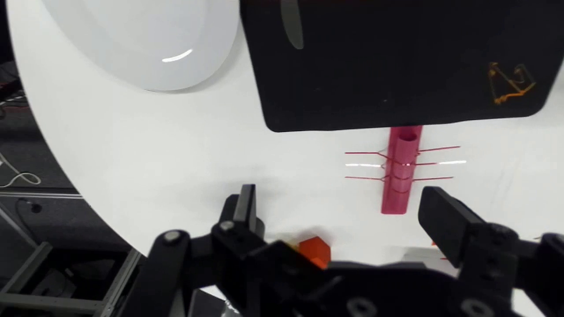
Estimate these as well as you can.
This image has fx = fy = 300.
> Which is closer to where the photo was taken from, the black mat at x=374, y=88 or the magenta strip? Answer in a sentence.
Of the two, the black mat and the magenta strip, the one nearest the camera is the black mat.
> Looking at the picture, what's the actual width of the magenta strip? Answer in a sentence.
The magenta strip is roughly 4.1 centimetres across.
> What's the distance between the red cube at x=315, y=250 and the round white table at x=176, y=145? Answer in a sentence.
The direct distance between the red cube and the round white table works out to 33.9 centimetres.
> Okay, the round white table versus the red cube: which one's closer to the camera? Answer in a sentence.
Comparing the round white table with the red cube, the nearer to the camera is the round white table.
